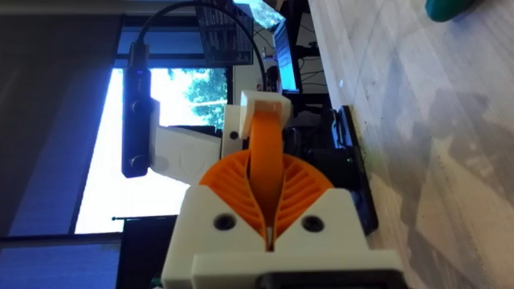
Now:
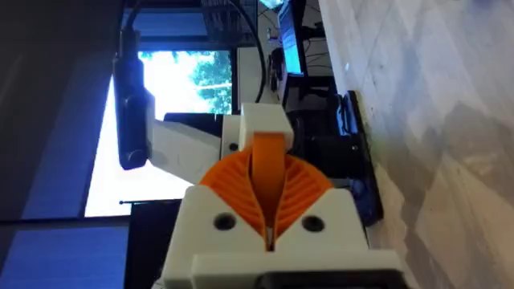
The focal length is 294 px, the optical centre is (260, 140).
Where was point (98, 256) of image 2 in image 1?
[87, 275]
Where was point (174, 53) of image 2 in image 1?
[170, 70]
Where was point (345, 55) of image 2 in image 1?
[339, 72]
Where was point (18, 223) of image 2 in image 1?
[5, 240]
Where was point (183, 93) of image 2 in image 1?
[178, 110]
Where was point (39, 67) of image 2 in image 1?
[35, 82]
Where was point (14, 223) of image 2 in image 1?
[1, 241]
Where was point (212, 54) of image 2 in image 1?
[207, 71]
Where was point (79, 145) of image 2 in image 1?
[72, 161]
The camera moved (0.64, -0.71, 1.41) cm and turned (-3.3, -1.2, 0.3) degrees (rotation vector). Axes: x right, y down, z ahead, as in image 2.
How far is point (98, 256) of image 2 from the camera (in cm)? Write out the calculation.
In image 1: (87, 275)
Lens distortion: small
Without the rotation = (87, 275) rotated by (3.3, 1.2, -0.3) degrees = (100, 254)
Shift in x = 100 - 98 = 2 px, too small to triangulate
Estimated depth ≈ 185.2 cm
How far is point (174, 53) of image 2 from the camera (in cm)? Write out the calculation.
In image 1: (170, 70)
Lens distortion: small
Without the rotation = (170, 70) rotated by (3.3, 1.2, -0.3) degrees = (175, 53)
Shift in x = 175 - 174 = 1 px, too small to triangulate
Estimated depth ≈ 255.1 cm
